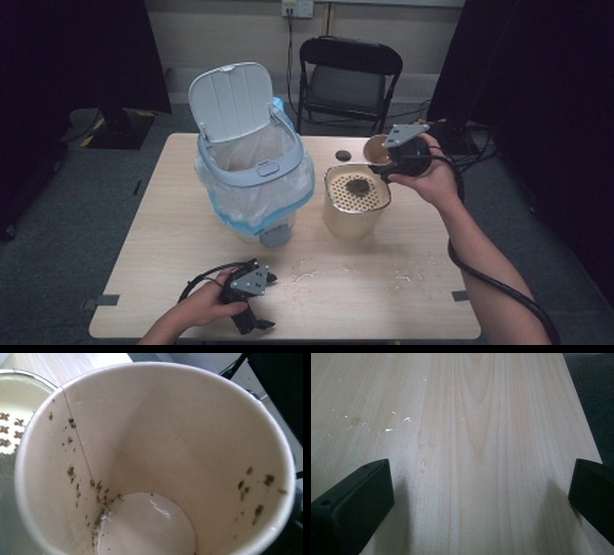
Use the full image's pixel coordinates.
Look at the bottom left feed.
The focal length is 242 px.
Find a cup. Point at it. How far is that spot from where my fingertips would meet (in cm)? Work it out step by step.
Where the fingertips would meet: at (136, 462), depth ≈ 11.2 cm
Cup: at (192, 443), depth ≈ 11.7 cm
Forward = object depth − fingertip depth = 11.7 − 11.2 = 0.5 cm
Right of the fingertips ≈ 2.8 cm
Down from the fingertips ≈ -0.9 cm
Straight-line distance = √(forward² + right² + down²) = √(0.5² + 2.8² + (-0.9)²) = 3.0 cm
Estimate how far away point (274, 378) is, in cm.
73.9
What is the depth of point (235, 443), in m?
0.09
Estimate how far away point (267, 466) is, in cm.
7.4
